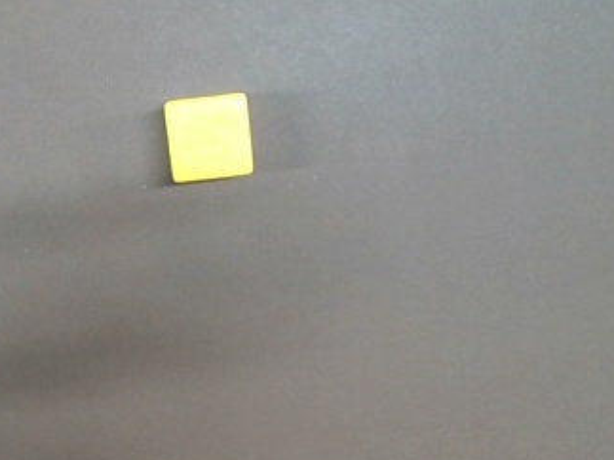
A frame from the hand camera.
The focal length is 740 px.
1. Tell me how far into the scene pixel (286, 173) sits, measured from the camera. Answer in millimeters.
About 500 millimeters.
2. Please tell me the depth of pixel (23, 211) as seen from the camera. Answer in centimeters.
About 48.2 centimeters.
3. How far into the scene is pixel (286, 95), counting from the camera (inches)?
About 19.4 inches.
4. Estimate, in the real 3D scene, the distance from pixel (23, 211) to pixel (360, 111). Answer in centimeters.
About 23.6 centimeters.
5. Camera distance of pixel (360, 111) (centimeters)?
About 49.9 centimeters.
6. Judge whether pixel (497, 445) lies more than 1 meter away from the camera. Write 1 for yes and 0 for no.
0
